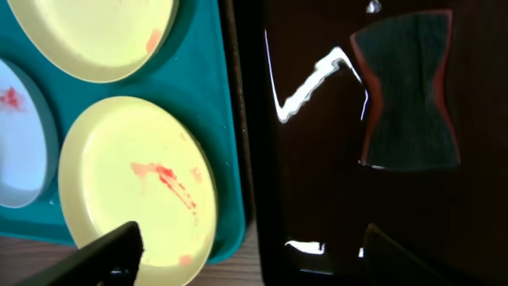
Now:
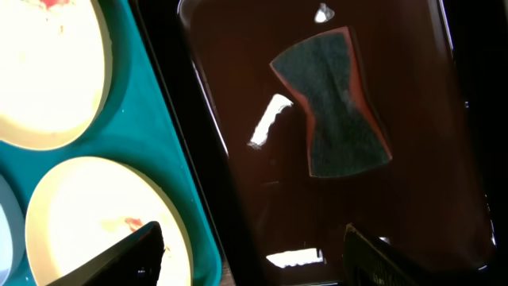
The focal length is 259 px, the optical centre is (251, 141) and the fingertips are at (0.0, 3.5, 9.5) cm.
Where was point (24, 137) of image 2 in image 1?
[72, 64]
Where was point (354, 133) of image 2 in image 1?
[426, 127]
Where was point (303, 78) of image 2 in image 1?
[387, 58]
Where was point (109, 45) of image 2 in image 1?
out of view
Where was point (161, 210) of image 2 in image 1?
[196, 165]
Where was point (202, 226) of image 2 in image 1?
[234, 191]
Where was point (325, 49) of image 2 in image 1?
[422, 30]
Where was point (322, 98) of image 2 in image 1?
[403, 85]
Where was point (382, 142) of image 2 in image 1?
[454, 143]
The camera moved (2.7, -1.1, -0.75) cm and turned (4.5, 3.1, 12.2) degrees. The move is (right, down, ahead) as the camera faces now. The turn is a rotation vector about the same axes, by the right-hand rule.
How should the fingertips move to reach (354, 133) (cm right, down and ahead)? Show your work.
Match in image 1: (426, 127)
Lens distortion: small
With the camera's turn undone = (426, 127) rotated by (-4.5, -3.1, -12.2) degrees = (401, 114)
Disparity in x = 401 - 354 = 47 px
Pixels from centre = 401 - 251 = 150 px
Depth = (focal length * move right - pixels from centre * move ahead) / disparity = (259 * 2.7 - 150 * (-0.75)) / 47 = (699.3 - (-112.5)) / 47 = 811.8 / 47 = 17.3 cm
Right of the camera = (x - centre x) * depth / focal length = (354 - 251) * 17.3 / 259 = 6.9 cm
Down from the camera = (y - centre y) * depth / focal length = (133 - 141) * 17.3 / 259 = -0.5 cm
From the fingertips = (right, down, depth) - fingertips = (6.9, -0.5, 17.3) - (0.0, 3.5, 9.5) = (6.9, -4.0, 7.8) cm
Between the fingers? no
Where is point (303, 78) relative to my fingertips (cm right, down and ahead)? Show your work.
Match in image 1: (387, 58)
Lens distortion: small
With the camera's turn undone = (387, 58) rotated by (-4.5, -3.1, -12.2) degrees = (349, 58)
Disparity in x = 349 - 303 = 46 px
Pixels from centre = 349 - 251 = 98 px
Depth = (focal length * move right - pixels from centre * move ahead) / disparity = (259 * 2.7 - 98 * (-0.75)) / 46 = (699.3 - (-73.5)) / 46 = 772.8 / 46 = 16.8 cm
Right of the camera = (x - centre x) * depth / focal length = (303 - 251) * 16.8 / 259 = 3.4 cm
Down from the camera = (y - centre y) * depth / focal length = (78 - 141) * 16.8 / 259 = -4.1 cm
From the fingertips = (right, down, depth) - fingertips = (3.4, -4.1, 16.8) - (0.0, 3.5, 9.5) = (3.4, -7.6, 7.3) cm
Between the fingers? no
